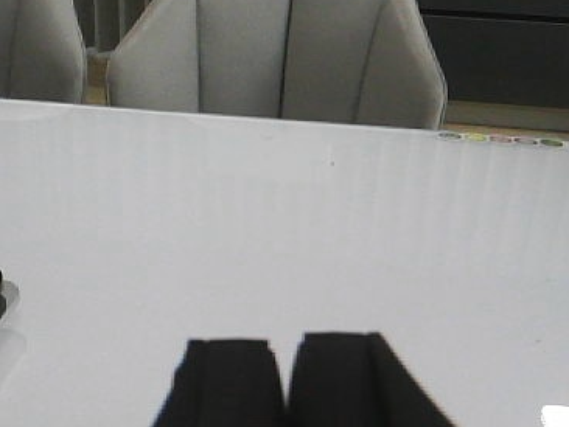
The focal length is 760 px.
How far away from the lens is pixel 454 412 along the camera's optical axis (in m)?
0.42

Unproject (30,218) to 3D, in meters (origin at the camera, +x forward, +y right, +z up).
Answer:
(0.605, -0.202, -0.004)

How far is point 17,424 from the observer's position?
38.6 cm

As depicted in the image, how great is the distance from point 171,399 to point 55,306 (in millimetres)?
412

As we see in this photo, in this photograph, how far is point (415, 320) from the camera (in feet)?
1.65

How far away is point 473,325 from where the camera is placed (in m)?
0.50

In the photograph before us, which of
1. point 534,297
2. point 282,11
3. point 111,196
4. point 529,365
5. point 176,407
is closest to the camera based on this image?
point 176,407

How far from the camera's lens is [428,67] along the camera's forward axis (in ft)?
3.38

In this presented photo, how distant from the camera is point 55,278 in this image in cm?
52.1

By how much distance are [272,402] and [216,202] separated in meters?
0.56

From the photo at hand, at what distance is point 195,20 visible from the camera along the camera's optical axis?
1.13 m

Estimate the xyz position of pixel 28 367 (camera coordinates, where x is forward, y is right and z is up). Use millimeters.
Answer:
(428, -142, -85)

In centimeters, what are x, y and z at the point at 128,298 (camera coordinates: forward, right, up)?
(50.4, -10.3, -5.6)

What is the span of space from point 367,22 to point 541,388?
763mm

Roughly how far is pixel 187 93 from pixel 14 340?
732 mm

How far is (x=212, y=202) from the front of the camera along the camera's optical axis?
0.66 m

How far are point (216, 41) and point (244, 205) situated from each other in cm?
55.4

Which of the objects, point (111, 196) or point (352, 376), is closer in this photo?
point (352, 376)

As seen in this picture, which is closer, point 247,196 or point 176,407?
point 176,407

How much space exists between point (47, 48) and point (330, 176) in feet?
1.81

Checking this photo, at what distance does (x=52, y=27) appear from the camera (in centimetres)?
107.8

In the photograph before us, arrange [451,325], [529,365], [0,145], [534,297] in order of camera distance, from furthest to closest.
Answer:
1. [0,145]
2. [534,297]
3. [451,325]
4. [529,365]

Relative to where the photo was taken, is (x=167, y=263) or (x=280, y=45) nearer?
(x=167, y=263)
